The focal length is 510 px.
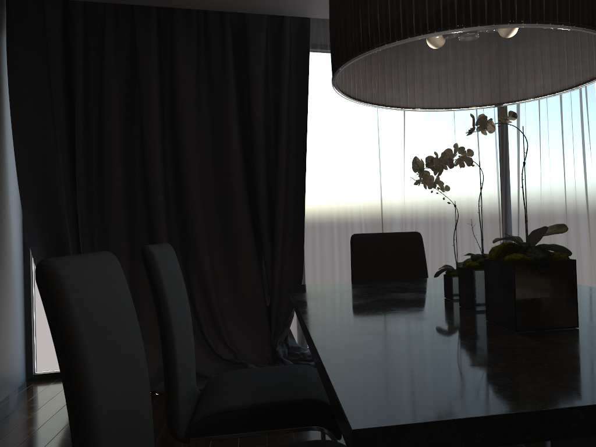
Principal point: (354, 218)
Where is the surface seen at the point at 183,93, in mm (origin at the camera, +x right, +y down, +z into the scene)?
(-1210, -880, 3621)

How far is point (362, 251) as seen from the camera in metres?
2.53

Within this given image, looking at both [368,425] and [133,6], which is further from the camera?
[133,6]

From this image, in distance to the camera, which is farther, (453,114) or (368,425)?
(453,114)

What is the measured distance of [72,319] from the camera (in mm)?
800

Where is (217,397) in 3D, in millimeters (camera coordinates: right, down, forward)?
(-426, 558, 1597)

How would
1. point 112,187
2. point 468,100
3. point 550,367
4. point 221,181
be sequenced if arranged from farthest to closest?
point 221,181, point 112,187, point 468,100, point 550,367

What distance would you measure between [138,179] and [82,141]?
1.40ft

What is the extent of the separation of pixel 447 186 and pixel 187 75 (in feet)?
8.78

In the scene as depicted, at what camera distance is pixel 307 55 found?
3887 millimetres

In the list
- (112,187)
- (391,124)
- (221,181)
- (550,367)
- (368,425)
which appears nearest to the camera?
(368,425)

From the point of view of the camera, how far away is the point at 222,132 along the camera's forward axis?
3.72 metres

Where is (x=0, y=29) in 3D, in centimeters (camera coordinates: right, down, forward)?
(-228, -122, 331)

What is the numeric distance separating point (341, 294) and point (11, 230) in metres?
2.72

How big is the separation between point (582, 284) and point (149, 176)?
12.6ft

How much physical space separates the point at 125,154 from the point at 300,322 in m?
2.60

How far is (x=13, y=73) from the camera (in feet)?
11.2

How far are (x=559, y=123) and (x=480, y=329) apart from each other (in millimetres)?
4035

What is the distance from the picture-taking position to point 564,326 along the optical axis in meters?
1.12

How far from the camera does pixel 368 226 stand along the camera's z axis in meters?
4.22

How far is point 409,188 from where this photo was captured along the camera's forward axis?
170 inches

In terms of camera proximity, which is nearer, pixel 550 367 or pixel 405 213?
pixel 550 367

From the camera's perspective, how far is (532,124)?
465 centimetres
